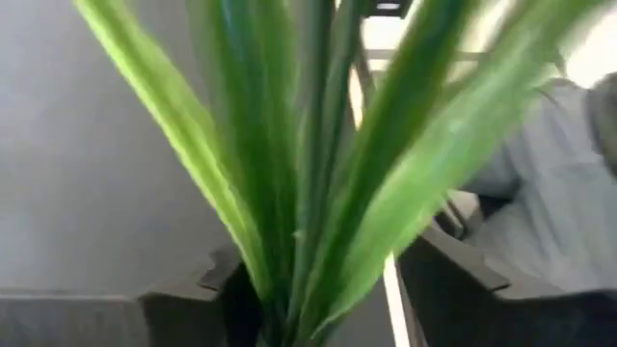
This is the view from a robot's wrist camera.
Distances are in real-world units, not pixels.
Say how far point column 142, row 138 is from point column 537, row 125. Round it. About 65 centimeters
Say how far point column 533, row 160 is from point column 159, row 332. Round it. About 66 centimeters
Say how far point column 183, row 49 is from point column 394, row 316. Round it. About 42 centimeters
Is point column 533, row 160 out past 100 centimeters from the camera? No
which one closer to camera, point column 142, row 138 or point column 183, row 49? Point column 142, row 138
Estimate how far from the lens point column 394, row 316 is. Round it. About 32 centimeters
